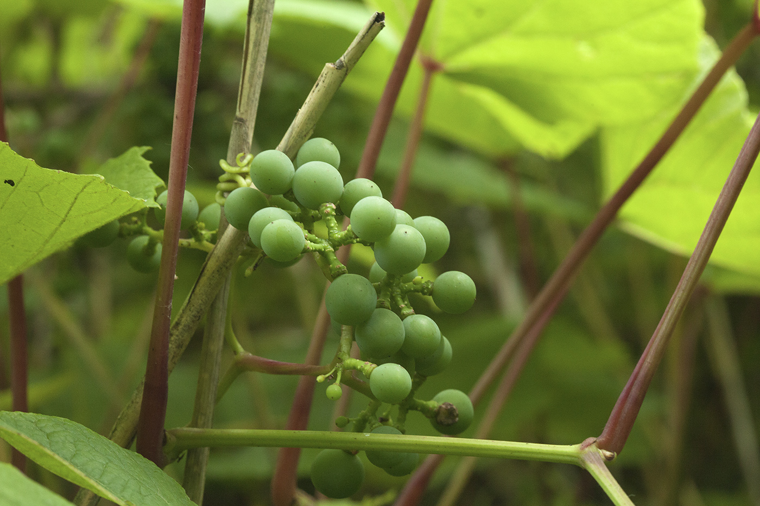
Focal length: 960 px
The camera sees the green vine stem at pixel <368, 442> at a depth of 18.9cm.
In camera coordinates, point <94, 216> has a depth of 19.8cm.
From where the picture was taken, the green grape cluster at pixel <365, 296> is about 18.5cm away.
